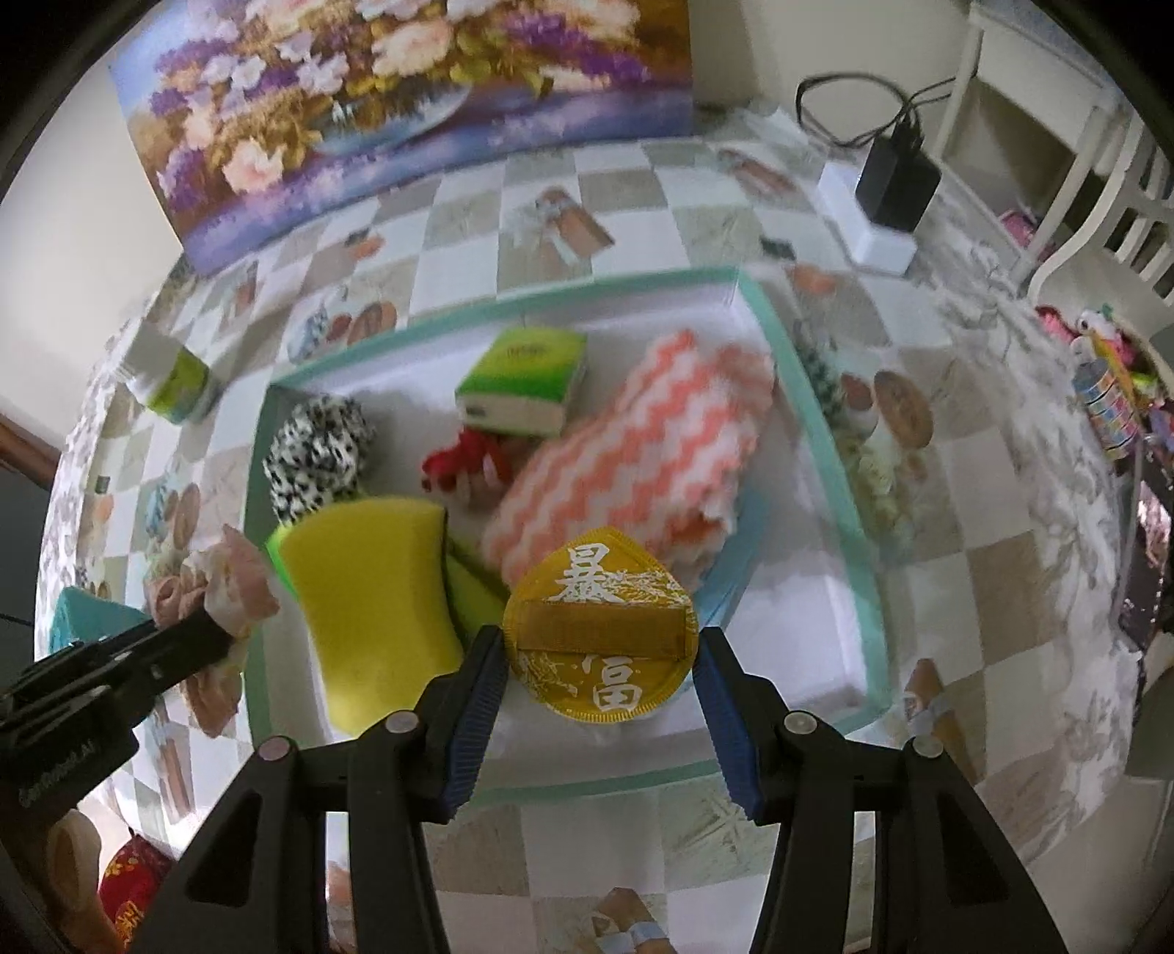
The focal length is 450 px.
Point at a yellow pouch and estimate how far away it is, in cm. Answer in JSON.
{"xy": [601, 574], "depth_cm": 11.3}
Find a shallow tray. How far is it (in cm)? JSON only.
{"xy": [805, 627], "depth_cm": 18.0}
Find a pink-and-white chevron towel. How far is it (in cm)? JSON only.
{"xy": [654, 468], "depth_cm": 15.6}
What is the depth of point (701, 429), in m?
0.154
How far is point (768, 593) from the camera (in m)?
0.186
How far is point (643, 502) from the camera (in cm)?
15.4
